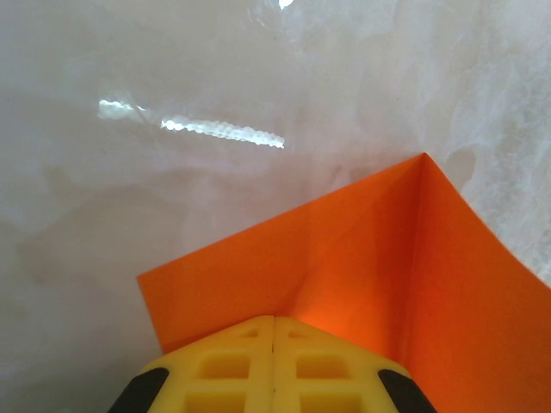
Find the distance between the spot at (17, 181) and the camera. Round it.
2 inches.
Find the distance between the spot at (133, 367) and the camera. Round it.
3 inches.
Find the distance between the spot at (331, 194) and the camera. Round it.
4 inches.
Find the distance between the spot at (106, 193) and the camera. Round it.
2 inches.
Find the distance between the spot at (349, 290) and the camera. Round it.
4 inches.
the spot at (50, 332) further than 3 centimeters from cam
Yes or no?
Yes.
